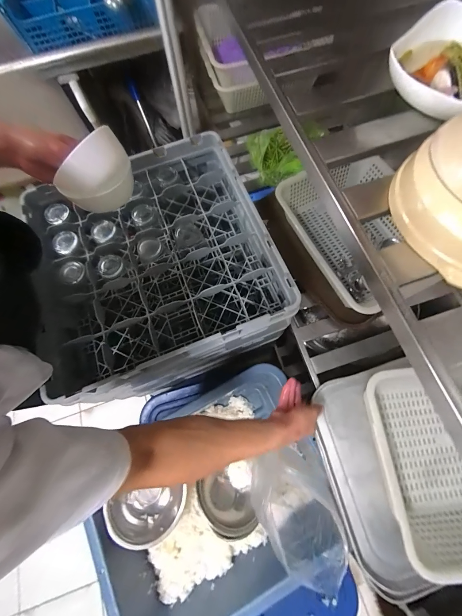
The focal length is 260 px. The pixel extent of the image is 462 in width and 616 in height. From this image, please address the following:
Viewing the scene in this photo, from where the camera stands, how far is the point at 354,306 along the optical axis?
0.585 m

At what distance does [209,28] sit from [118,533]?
4.748 ft

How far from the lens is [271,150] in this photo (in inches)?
30.74

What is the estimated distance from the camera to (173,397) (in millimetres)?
834

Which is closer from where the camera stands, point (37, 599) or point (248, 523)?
point (248, 523)

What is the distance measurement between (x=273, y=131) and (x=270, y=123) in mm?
68

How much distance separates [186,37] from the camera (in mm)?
840

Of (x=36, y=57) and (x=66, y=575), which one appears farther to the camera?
(x=66, y=575)

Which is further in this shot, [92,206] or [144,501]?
[144,501]

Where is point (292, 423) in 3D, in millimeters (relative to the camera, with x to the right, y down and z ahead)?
(106, 192, 472)

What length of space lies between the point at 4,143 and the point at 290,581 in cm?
86.6

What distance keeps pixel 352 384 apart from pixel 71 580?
147.2cm

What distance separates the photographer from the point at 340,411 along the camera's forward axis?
1.953ft

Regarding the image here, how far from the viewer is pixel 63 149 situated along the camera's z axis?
1.139 feet

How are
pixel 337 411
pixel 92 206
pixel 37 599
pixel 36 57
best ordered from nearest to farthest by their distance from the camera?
pixel 92 206
pixel 337 411
pixel 36 57
pixel 37 599

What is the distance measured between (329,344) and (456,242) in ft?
1.895

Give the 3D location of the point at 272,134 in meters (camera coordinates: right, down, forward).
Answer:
(0.141, -0.592, 0.820)

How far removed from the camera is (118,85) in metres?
1.208

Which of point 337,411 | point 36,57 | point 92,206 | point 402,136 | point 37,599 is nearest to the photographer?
point 402,136

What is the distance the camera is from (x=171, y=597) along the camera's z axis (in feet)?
2.121

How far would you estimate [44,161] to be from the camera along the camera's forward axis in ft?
1.166

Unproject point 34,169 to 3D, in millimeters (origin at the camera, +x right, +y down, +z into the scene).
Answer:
(-287, -206, 364)

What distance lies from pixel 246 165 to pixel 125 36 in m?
0.491
